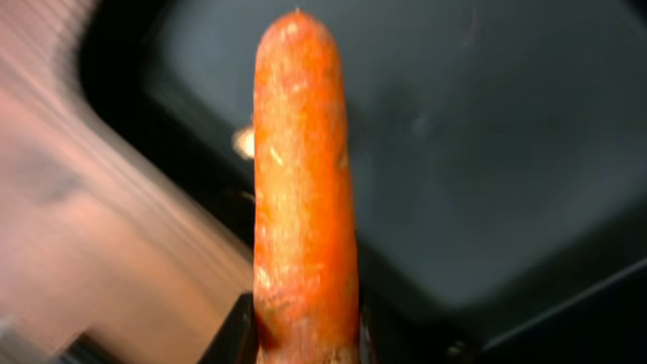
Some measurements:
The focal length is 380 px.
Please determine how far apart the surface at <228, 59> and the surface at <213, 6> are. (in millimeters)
25 millimeters
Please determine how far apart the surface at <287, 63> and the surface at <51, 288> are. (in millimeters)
312 millimeters
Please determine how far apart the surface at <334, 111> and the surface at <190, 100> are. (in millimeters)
138 millimeters
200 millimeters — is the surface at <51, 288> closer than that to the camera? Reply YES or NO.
NO
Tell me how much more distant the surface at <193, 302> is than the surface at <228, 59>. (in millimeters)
77 millimeters
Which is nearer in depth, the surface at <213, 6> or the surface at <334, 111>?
the surface at <334, 111>
